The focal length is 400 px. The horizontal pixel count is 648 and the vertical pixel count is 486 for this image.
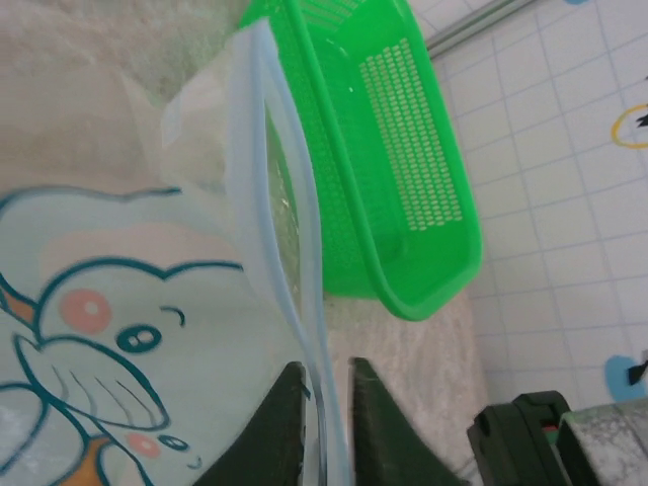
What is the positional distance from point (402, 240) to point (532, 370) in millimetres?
367

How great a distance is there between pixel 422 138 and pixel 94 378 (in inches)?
17.56

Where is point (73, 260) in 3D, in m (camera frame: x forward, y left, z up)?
(0.239, 0.151, -0.010)

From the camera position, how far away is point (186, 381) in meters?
0.271

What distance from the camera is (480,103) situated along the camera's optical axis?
75.8 cm

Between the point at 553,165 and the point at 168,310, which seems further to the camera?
the point at 553,165

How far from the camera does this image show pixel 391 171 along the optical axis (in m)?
0.542

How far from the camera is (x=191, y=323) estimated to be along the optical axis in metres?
0.283

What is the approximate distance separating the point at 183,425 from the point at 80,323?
9.5cm

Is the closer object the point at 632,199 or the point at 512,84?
the point at 632,199

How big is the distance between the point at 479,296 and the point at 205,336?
1.956ft

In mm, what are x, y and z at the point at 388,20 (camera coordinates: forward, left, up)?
(499, -83, 284)

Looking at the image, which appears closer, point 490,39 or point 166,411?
point 166,411

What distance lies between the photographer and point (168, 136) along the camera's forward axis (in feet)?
1.013

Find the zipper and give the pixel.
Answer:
(289, 152)

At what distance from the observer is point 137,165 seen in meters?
0.284

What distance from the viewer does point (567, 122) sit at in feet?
2.174

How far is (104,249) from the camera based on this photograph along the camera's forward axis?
0.254 meters
